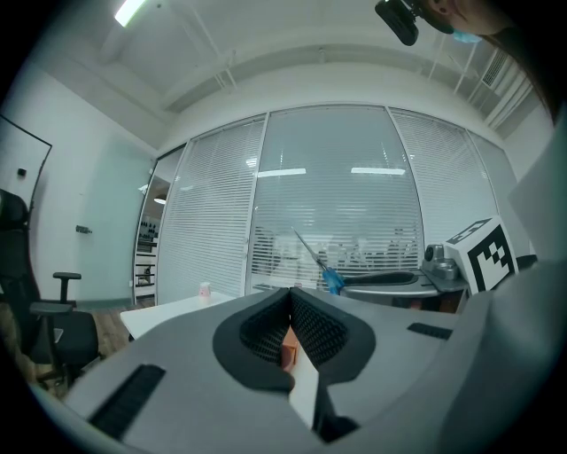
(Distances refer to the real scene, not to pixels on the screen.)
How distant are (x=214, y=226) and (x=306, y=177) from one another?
74.4 cm

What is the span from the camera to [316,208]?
0.783 metres

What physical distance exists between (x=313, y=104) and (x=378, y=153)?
744mm

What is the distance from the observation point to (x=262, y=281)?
0.770 meters

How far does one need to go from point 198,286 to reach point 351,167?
138.5 centimetres

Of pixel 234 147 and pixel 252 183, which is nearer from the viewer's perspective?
pixel 252 183

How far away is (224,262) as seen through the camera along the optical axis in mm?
852

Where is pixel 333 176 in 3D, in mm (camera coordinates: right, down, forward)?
(307, -310, 798)

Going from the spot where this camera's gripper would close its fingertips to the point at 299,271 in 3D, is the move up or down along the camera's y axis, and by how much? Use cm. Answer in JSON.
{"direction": "down", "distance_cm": 21.1}

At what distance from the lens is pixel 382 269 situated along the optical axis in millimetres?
625

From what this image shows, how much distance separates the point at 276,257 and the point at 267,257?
0.202 ft

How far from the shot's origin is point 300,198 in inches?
32.32

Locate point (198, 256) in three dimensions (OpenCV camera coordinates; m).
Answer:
(-0.679, 0.243, 0.920)

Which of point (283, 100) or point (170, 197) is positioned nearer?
point (283, 100)

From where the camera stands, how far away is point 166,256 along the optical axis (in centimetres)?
101.8

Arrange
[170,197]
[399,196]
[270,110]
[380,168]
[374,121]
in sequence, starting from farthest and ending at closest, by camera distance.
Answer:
[170,197], [270,110], [374,121], [380,168], [399,196]

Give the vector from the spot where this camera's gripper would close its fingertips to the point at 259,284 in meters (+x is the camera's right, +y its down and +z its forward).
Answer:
(-0.168, 0.306, 0.661)

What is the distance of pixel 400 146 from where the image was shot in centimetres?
71.8

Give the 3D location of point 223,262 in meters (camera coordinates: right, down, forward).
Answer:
(-0.424, 0.251, 0.854)

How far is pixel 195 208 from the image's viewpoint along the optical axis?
1033 millimetres

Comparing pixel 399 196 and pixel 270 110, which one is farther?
pixel 270 110

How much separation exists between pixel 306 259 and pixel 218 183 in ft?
3.012

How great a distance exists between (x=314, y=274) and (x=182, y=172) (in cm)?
163.5

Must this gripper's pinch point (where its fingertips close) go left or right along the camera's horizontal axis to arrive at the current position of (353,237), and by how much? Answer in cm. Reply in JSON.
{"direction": "right", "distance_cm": 37.2}

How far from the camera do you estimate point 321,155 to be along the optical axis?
850mm

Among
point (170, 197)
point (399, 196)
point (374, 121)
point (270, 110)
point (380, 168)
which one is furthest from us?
point (170, 197)

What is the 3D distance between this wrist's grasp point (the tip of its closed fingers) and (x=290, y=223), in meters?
0.697
